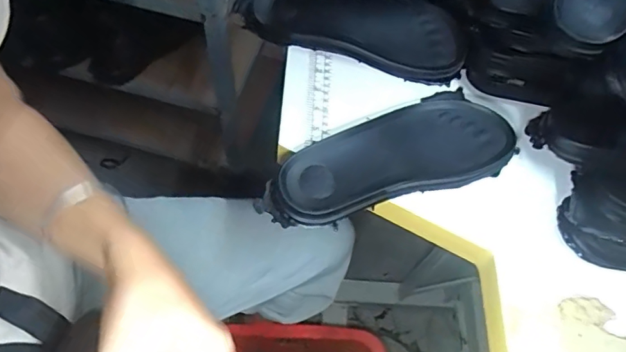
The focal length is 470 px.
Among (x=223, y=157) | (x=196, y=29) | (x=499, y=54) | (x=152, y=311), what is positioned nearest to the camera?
(x=152, y=311)

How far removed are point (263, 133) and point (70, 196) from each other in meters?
0.780

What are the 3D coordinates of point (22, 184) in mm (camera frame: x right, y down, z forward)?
(-219, 7, 356)

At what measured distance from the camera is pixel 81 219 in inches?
12.81

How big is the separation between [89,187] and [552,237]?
18.64 inches

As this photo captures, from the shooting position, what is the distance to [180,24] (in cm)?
84.7

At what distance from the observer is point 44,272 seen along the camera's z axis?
16.29 inches

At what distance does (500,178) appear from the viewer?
20.43 inches

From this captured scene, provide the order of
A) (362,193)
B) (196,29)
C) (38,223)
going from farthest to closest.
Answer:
(196,29) > (362,193) > (38,223)

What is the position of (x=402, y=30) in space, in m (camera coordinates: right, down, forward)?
(0.099, -0.162, 0.526)

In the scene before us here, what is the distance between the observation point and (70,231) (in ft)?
1.084

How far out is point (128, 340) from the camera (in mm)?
266

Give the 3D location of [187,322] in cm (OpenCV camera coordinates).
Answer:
(-7.2, 8.5, 27.4)

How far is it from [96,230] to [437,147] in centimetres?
31.2

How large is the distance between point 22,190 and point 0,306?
93 mm

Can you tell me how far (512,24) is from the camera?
0.479 metres

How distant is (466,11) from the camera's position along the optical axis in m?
0.513

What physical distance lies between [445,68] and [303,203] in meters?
0.226

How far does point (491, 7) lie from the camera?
1.599 ft

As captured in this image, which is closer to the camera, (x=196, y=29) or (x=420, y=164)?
(x=420, y=164)

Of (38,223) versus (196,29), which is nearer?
(38,223)

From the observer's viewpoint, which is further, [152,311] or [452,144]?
[452,144]

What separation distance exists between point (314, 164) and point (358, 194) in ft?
0.165
